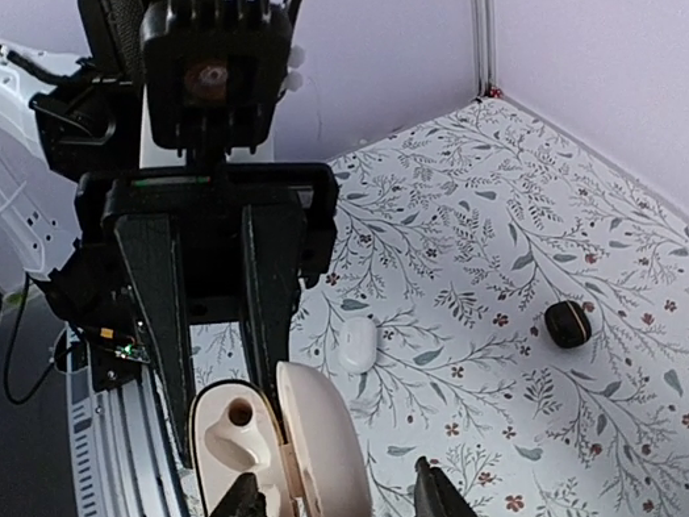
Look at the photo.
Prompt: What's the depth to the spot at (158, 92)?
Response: Looks like 10.3 cm.

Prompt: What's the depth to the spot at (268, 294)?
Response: Looks like 14.0 cm.

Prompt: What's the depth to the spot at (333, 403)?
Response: Looks like 10.4 cm.

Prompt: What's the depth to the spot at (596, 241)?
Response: Looks like 51.1 cm.

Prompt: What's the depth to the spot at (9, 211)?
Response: Looks like 36.8 cm.

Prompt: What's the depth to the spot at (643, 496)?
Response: Looks like 30.3 cm.

